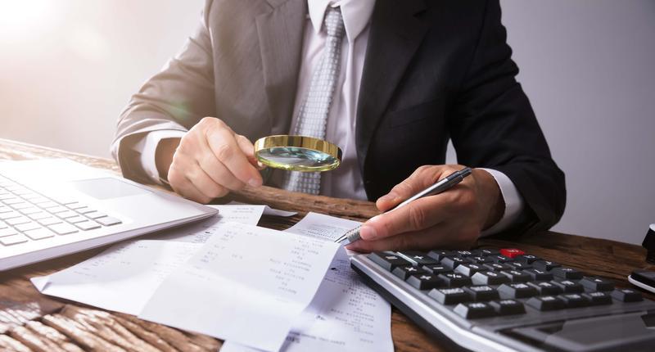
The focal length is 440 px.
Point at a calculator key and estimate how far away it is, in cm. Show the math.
Position in the image: (449, 295)
Opposite edges: (427, 294), (470, 297)
Size in the image = √((470 - 427)² + (297 - 294)²) = 43 px
Actual size ≈ 2.6 cm
Depth = focal length × actual size / size in the image = 440 × 2.6 / 43 = 26.6 cm
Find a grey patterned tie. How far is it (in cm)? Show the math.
Position in the image: (318, 100)
Opposite edges: (299, 190), (338, 8)
Size in the image = √((338 - 299)² + (190 - 8)²) = 186 px
Actual size ≈ 33.1 cm
Depth = focal length × actual size / size in the image = 440 × 33.1 / 186 = 78.3 cm
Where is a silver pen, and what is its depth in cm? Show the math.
Position in the image: (422, 194)
Opposite edges: (335, 241), (469, 169)
Size in the image = √((469 - 335)² + (241 - 169)²) = 152 px
Actual size ≈ 14.0 cm
Depth = focal length × actual size / size in the image = 440 × 14.0 / 152 = 40.5 cm
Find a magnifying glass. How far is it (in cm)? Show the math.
Position in the image: (297, 153)
Opposite edges: (255, 149), (341, 157)
Size in the image = √((341 - 255)² + (157 - 149)²) = 86 px
Actual size ≈ 8.7 cm
Depth = focal length × actual size / size in the image = 440 × 8.7 / 86 = 44.5 cm
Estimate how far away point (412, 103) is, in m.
0.723
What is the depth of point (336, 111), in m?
0.796
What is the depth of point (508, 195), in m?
0.507
